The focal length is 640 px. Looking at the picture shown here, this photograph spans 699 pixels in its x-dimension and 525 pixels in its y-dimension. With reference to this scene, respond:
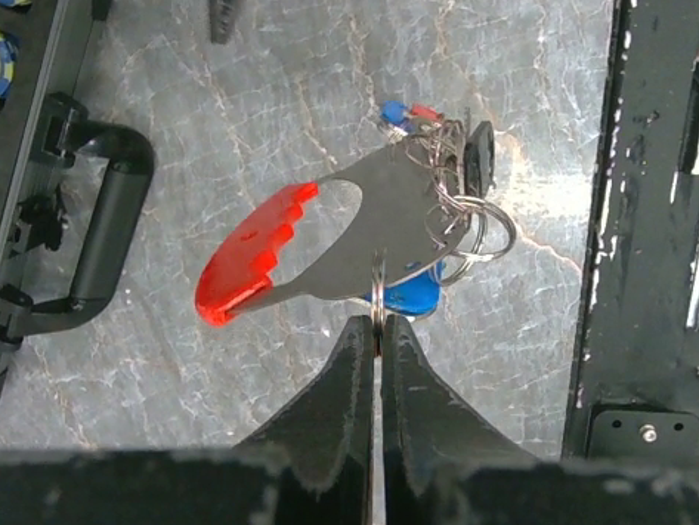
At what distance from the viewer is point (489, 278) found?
0.396 metres

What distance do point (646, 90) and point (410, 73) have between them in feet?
0.436

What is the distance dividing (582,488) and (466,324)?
0.383 metres

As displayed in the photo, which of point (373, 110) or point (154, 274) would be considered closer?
point (373, 110)

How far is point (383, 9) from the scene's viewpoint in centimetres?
34.7

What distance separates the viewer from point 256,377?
1.439 feet

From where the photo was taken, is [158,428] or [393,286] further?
[158,428]

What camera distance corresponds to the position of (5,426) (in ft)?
1.556

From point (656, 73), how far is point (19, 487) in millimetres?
379

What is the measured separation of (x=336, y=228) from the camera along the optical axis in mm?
394

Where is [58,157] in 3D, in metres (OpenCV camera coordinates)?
(-0.152, -0.055, 0.342)

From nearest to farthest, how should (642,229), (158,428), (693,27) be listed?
(693,27), (642,229), (158,428)

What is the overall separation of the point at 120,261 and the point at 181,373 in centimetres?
9.0

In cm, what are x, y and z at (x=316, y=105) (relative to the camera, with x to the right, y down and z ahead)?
(-1.8, -9.1, 37.0)

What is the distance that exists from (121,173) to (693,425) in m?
0.390

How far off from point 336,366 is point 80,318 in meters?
0.343

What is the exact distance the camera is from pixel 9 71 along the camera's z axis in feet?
1.067

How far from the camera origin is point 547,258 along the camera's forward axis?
0.387 metres

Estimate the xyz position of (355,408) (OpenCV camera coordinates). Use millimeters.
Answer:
(1, 21, 91)

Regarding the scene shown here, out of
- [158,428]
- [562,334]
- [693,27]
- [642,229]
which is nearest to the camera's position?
[693,27]

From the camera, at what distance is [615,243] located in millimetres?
378

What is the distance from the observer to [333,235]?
39.6cm
